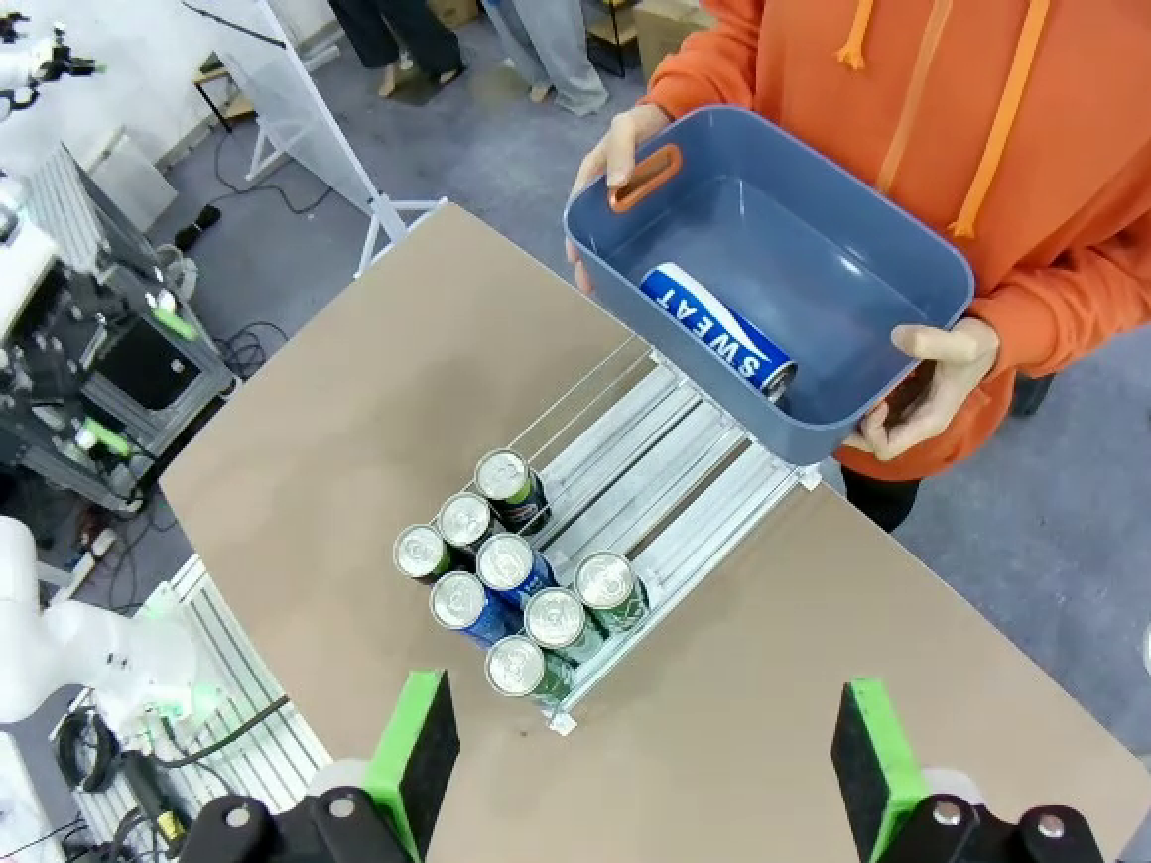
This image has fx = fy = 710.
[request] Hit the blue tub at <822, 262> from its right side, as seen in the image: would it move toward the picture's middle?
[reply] yes
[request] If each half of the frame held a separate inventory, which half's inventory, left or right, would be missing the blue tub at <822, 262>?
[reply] left
